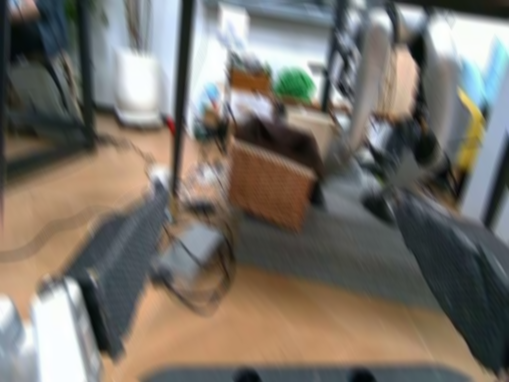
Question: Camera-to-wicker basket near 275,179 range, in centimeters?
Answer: 92.6

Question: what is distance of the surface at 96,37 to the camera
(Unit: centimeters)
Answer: 256.0

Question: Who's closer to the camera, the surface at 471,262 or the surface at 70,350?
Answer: surface at 70,350

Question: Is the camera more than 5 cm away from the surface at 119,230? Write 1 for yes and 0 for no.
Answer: 1

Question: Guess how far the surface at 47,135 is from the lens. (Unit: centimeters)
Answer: 175.8

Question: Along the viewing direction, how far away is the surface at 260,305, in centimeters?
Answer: 80.5

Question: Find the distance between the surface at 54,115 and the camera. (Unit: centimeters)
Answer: 167.5

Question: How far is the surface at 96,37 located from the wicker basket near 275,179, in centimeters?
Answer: 259.0

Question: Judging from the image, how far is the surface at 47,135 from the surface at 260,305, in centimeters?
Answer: 182.4

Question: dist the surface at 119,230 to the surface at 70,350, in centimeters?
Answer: 3.2

